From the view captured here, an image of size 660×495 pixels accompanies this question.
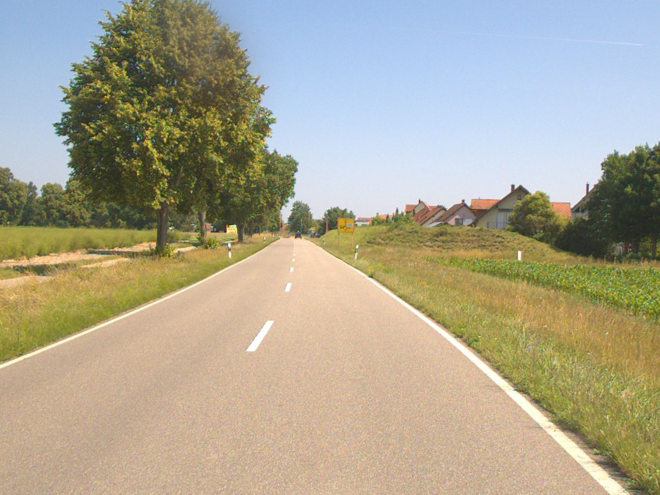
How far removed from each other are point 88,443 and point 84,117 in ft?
106

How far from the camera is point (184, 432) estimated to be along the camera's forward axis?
262 inches

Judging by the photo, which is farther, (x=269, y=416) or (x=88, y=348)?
(x=88, y=348)

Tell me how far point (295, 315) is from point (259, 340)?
3.83 meters

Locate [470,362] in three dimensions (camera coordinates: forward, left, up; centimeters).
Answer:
(1027, -173, -134)

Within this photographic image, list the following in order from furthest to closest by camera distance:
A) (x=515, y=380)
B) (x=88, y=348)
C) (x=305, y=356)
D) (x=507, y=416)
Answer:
(x=88, y=348)
(x=305, y=356)
(x=515, y=380)
(x=507, y=416)

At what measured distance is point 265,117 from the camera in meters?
39.0

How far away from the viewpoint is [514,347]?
10269 mm

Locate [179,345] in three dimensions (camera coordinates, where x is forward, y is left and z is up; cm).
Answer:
(1197, 213, -132)

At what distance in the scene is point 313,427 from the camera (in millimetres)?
6814

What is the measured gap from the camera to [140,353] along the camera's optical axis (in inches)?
439

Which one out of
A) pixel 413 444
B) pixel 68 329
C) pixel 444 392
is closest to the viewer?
pixel 413 444

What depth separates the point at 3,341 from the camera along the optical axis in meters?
11.2

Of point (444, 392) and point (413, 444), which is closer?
point (413, 444)

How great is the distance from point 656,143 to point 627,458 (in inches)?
3135

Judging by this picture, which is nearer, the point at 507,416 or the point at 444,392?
the point at 507,416

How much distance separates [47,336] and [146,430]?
6337 millimetres

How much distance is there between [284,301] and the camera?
1969 centimetres

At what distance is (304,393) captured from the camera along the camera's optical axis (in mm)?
8199

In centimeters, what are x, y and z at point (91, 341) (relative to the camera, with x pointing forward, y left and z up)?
(1253, 352, -132)

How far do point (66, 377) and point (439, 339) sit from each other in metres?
5.48

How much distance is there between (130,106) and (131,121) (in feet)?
2.51

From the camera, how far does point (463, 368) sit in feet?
31.8
